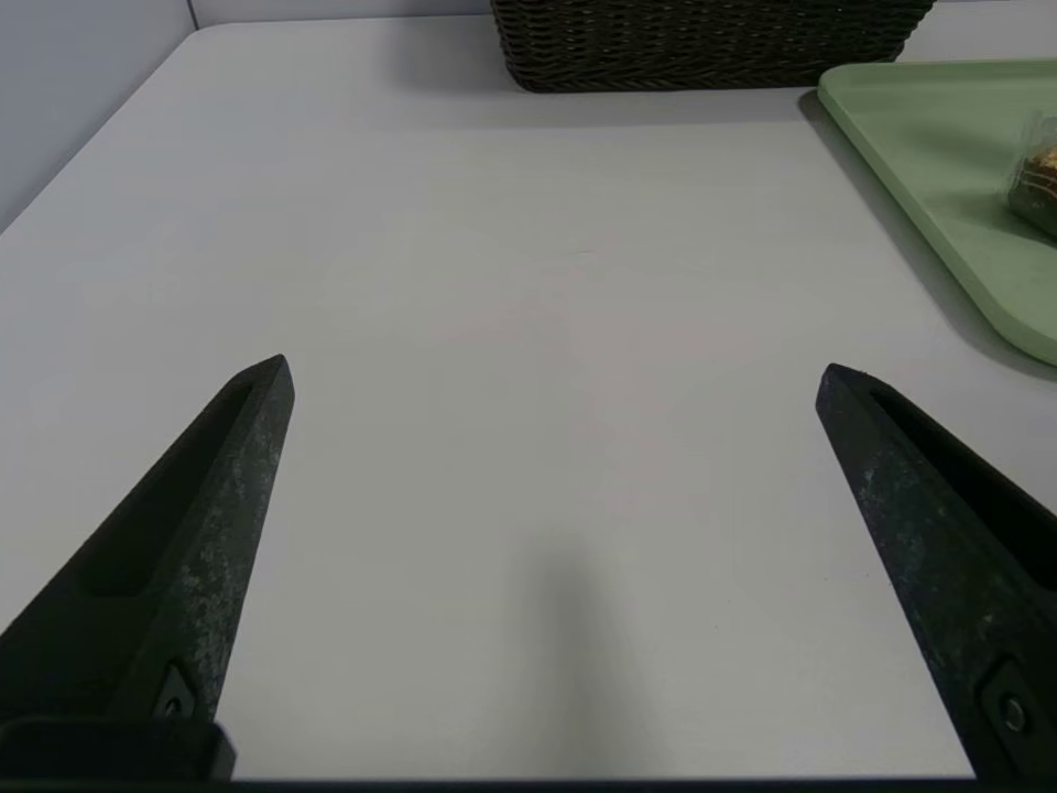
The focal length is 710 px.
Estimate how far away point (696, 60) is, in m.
0.417
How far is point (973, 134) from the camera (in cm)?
37.1
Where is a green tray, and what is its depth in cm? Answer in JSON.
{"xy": [932, 117], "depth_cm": 38.8}
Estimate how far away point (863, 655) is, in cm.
17.7
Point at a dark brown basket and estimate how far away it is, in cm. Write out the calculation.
Location: (584, 45)
Opposite edges: (502, 45), (902, 45)
Apparent size = 902 - 502 = 400 px
Real size ≈ 23.3 cm
Distance = focal length * real size / apparent size = 710 * 23.3 / 400 = 41.4 cm
